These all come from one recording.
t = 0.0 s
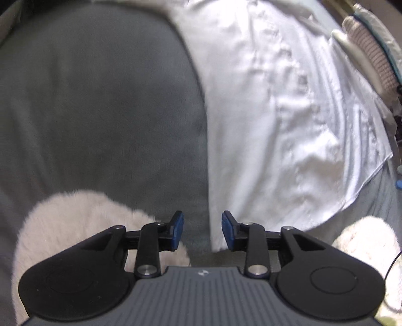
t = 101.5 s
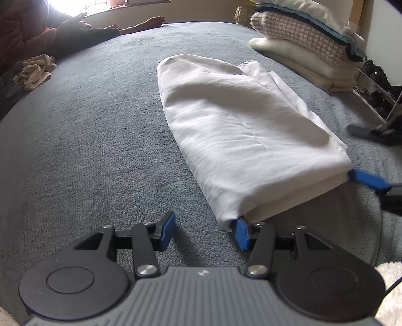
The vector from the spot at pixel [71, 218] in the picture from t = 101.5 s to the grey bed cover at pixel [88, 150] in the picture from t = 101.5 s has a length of 87 mm.
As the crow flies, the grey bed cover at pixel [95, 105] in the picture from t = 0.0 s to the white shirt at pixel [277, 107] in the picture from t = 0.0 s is 231 mm.
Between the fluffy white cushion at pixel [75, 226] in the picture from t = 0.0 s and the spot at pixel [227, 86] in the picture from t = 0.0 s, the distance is 239 mm.
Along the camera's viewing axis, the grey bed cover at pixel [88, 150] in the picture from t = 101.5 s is 194 mm out.
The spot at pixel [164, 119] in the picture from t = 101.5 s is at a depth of 232 mm.
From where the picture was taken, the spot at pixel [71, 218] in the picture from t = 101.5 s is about 143 mm away.
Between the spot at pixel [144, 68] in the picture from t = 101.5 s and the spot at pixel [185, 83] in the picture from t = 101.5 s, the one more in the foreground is the spot at pixel [185, 83] in the picture from t = 101.5 s.
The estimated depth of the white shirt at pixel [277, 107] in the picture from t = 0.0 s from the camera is 240 mm.
